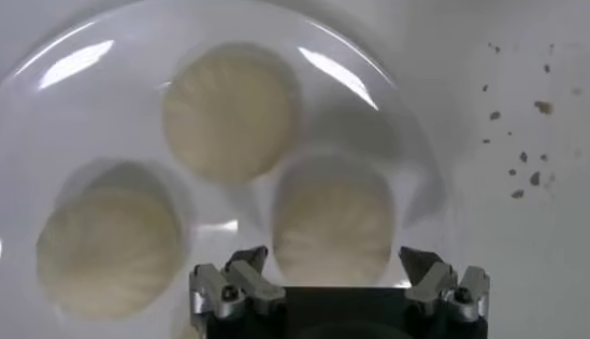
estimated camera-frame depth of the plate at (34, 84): 8.6 inches
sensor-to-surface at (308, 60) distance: 9.2 inches
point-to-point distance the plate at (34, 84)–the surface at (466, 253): 12.3 inches
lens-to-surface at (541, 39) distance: 10.0 inches
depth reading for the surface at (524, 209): 10.3 inches
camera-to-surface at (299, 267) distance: 10.2 inches
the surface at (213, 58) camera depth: 9.1 inches
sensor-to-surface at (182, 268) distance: 9.8 inches
